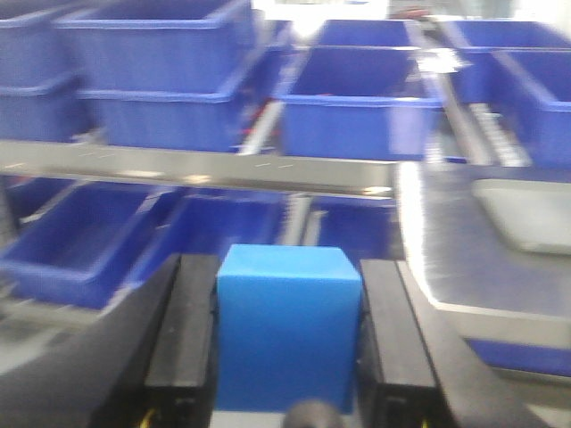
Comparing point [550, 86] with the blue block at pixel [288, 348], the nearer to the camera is the blue block at pixel [288, 348].
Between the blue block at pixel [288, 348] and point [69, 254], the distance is 162.9 centimeters.
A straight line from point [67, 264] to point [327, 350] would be 156.0 centimeters long.
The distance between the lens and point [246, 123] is 120.1 centimeters.
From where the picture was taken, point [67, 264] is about 148.4 centimeters away.
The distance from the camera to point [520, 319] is 49.9 centimeters.
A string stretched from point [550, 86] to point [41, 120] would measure 138.1 centimeters.
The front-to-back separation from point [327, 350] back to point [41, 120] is 100.4 centimeters.
